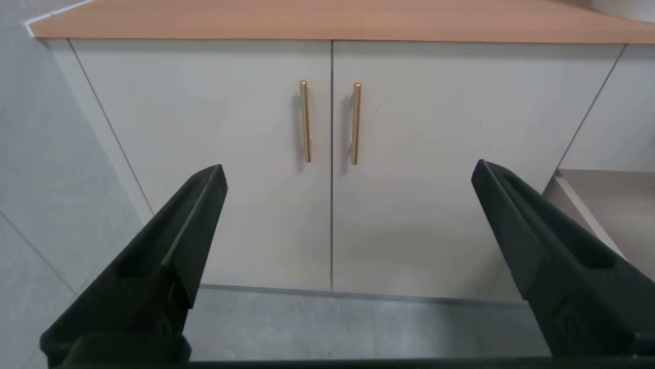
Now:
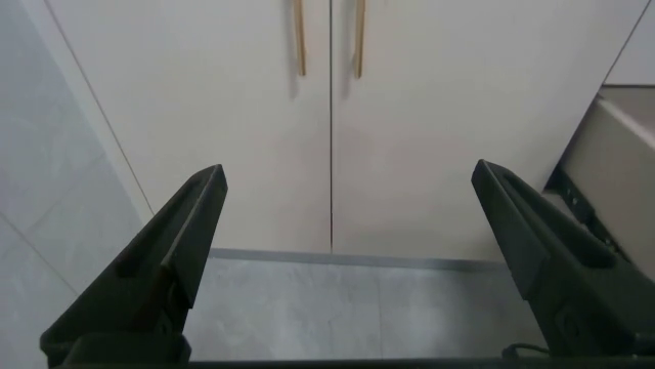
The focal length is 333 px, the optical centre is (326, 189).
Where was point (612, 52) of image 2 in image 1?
[565, 146]
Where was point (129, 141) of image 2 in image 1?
[156, 202]
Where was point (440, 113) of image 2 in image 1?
[424, 186]
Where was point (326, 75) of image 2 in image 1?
[328, 158]
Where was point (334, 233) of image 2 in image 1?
[333, 274]
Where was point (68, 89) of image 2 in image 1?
[106, 163]
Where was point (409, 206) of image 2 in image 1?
[400, 255]
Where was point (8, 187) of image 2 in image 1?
[63, 254]
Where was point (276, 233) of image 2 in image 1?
[283, 274]
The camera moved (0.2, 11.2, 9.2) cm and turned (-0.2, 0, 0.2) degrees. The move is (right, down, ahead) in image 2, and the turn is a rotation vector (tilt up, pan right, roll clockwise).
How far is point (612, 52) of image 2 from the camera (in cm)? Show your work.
Match in image 1: (565, 146)
Lens distortion: too large to triangulate
Depth: about 43.8 cm
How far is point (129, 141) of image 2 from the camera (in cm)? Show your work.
Match in image 1: (156, 202)
Lens distortion: small
Corrected for the turn = (156, 202) rotated by (0.2, 0, -0.2) degrees = (156, 201)
Parallax in y = 201 - 141 = 60 px
Pixels from centre = 201 - 189 = 12 px
Depth = (focal length * move down - pixels from centre * move ahead) / parallax = (333 * 11.2 - 12 * 9.2) / 60 = (3729.6 - 110.4) / 60 = 3619.2 / 60 = 60.3 cm
